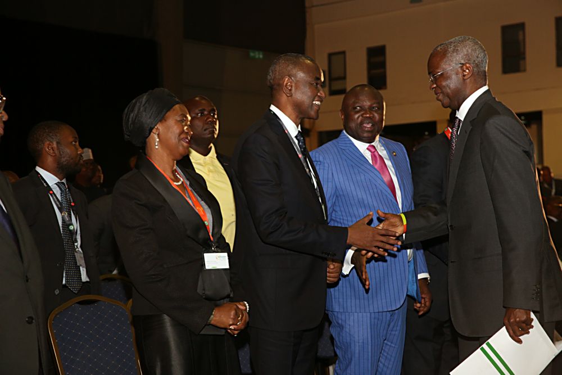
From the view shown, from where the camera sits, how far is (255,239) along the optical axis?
294 centimetres

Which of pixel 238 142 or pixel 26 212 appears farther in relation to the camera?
pixel 26 212

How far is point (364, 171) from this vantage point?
352 cm

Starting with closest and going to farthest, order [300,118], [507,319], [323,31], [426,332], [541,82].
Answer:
[507,319] → [300,118] → [426,332] → [541,82] → [323,31]

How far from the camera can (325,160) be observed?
3.53 metres

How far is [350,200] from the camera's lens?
345 centimetres

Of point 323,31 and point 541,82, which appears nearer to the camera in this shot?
point 541,82

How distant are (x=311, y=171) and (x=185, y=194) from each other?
64 cm

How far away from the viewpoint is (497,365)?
258cm

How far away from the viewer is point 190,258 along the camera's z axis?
9.02ft

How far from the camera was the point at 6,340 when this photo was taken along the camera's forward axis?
2473 mm

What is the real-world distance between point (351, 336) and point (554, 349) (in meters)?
1.01

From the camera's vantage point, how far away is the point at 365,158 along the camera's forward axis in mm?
3592

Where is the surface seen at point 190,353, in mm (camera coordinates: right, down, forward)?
(-390, 720, 2734)

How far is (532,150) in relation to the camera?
108 inches

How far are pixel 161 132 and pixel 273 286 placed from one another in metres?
0.87

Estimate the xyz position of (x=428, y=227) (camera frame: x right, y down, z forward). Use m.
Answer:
(0.80, 0.22, 3.42)

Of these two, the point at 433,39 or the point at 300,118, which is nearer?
the point at 300,118

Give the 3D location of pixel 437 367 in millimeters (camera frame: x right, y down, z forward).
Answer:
(1009, 1163, 4074)

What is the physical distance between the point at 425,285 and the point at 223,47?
10293 mm

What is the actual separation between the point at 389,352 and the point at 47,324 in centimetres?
174

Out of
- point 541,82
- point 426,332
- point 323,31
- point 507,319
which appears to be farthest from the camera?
point 323,31

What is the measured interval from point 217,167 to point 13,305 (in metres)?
2.28
